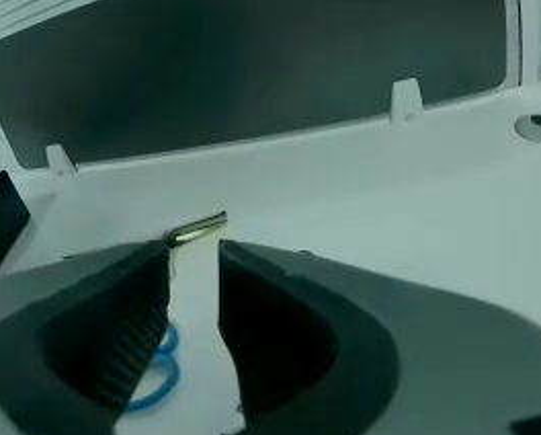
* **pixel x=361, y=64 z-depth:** 35.5 centimeters
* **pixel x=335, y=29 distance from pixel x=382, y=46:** 6.4 centimeters
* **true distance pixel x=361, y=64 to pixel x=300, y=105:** 9.4 centimeters
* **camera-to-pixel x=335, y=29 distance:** 32.5 centimeters
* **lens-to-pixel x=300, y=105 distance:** 38.8 centimeters
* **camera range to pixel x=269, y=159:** 39.8 centimeters
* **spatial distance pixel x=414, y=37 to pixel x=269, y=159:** 23.8 centimeters
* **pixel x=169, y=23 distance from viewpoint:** 30.7 centimeters
